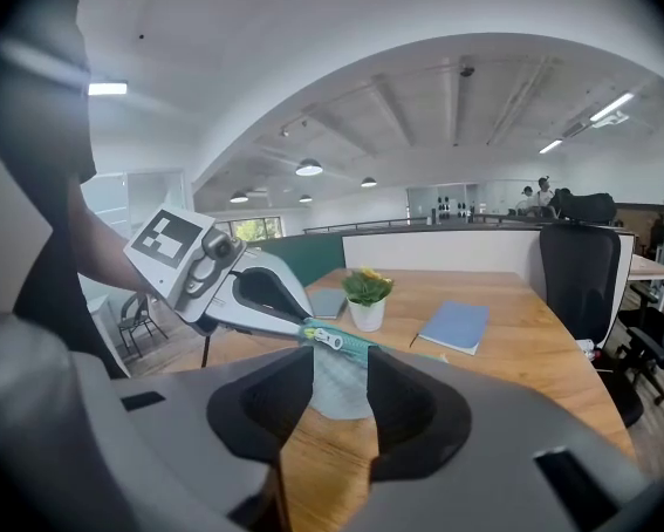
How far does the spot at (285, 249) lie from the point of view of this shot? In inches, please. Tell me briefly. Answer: The z-distance from the camera to the spot at (285, 249) is 51.8in.
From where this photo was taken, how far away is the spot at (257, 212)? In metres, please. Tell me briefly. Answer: The depth of the spot at (257, 212) is 5.195m.
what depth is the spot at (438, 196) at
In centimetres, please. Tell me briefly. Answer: The spot at (438, 196) sits 459.3cm from the camera.
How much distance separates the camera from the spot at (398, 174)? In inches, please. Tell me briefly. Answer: The camera sees the spot at (398, 174) at a depth of 193.2in.
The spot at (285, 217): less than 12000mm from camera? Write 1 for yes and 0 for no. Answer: 1
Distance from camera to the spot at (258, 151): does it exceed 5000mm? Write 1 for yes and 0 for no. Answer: 0
